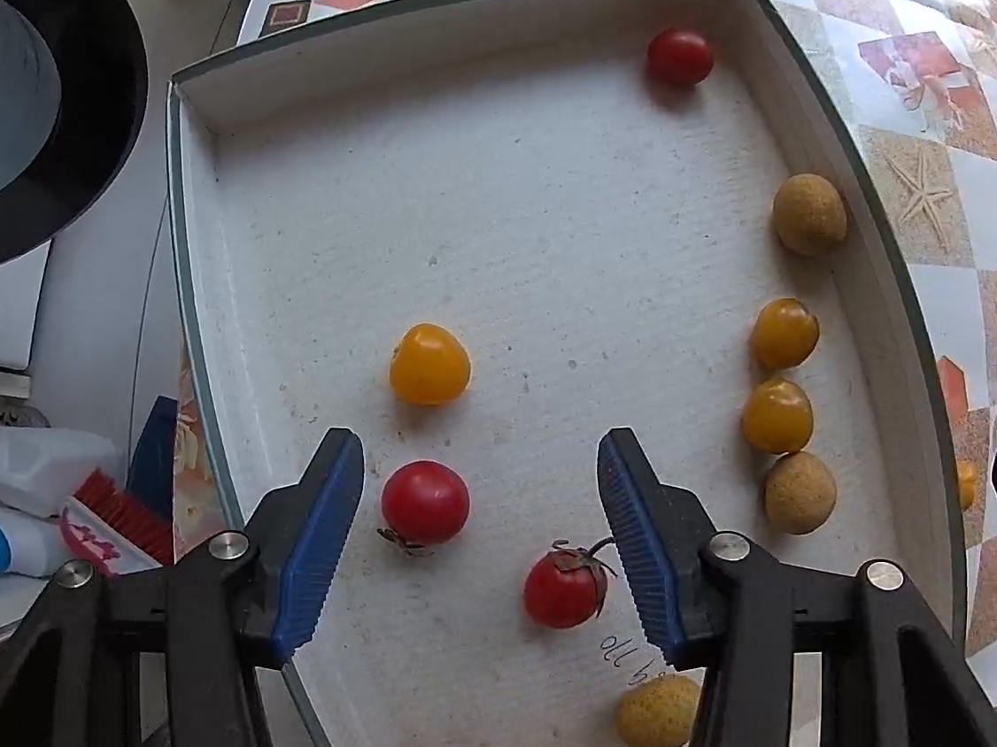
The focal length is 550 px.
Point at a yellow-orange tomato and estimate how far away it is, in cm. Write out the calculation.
Position in the image: (428, 364)
Edges: (392, 356), (470, 375)
Apparent span = √((470 − 392)² + (375 − 356)²) = 80 px
Physical span ≈ 2.1 cm
Distance = focal length × physical span / apparent span = 550 × 2.1 / 80 = 14.4 cm
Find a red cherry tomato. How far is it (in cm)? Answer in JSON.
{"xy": [422, 499], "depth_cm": 13.1}
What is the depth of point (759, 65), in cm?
17.6
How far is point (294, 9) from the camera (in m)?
0.191
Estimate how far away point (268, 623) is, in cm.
6.2
